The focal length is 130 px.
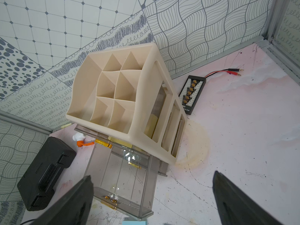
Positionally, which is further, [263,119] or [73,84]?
[263,119]

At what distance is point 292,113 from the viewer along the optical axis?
1.049 feet

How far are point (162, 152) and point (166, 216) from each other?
18.7cm

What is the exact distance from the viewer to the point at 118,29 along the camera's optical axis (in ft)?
1.31

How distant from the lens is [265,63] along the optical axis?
0.40 meters

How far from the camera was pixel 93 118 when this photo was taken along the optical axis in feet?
0.83

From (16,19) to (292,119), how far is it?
0.78 meters

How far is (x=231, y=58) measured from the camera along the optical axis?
18.38 inches

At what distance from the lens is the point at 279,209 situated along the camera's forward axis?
0.863 feet

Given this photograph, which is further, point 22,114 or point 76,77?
point 22,114

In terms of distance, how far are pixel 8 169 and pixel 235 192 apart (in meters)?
0.91

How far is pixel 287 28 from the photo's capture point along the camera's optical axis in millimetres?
408

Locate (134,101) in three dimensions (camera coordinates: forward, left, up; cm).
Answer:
(25.5, 3.1, 2.2)

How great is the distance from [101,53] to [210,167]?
39.1 centimetres

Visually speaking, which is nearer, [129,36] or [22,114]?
[129,36]

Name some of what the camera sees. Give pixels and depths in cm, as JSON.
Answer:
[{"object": "connector board", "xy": [192, 94], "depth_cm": 45.1}]

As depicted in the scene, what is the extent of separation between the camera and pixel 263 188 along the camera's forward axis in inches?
11.29

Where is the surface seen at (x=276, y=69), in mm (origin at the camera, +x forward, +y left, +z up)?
(382, -391, 124)
